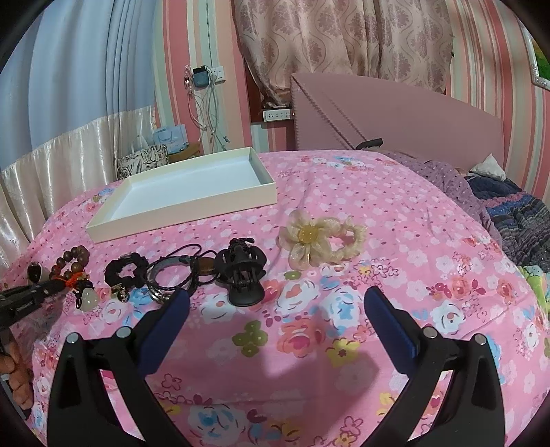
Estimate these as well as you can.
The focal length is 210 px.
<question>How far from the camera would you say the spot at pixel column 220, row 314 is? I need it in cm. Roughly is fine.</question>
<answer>The depth is 16 centimetres.</answer>
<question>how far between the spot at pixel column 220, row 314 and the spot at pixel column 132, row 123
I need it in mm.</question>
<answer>Straight line: 1125 millimetres.</answer>
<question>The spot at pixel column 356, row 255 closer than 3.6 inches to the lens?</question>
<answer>No.</answer>
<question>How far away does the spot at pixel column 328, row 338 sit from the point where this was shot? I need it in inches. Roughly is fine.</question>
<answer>About 5 inches.</answer>
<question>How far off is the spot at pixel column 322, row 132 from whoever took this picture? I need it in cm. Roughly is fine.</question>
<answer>97 centimetres or so.</answer>
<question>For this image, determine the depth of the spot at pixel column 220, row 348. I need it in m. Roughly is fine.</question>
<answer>Close to 0.14 metres.</answer>
